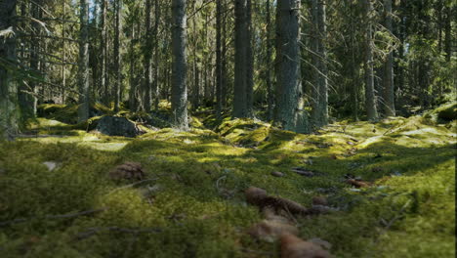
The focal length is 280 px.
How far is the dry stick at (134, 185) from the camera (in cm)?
216.1
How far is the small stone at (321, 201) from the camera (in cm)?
249.9
